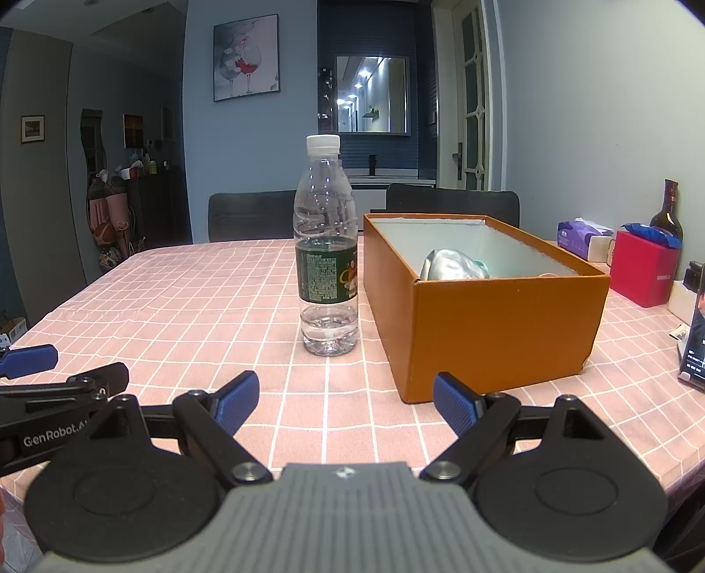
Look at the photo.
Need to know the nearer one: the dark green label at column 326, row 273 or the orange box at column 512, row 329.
The orange box is closest.
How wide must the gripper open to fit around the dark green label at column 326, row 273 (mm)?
Something like 59 millimetres.
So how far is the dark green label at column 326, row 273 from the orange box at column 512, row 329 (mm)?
It comes to 179 millimetres.
